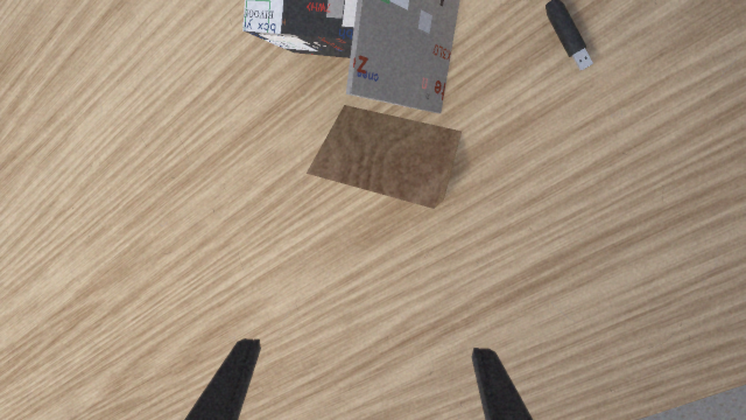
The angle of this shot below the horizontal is 70 deg.
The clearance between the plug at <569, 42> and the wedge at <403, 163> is 8.7 centimeters.
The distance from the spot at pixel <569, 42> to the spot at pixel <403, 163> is 13.7 centimeters.
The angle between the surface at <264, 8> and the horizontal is 0 deg.
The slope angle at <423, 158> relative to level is 41 deg.
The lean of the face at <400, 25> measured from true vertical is 24 deg.
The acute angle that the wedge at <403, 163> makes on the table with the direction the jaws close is 11 deg.
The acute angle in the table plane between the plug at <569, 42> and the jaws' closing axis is 59 deg.
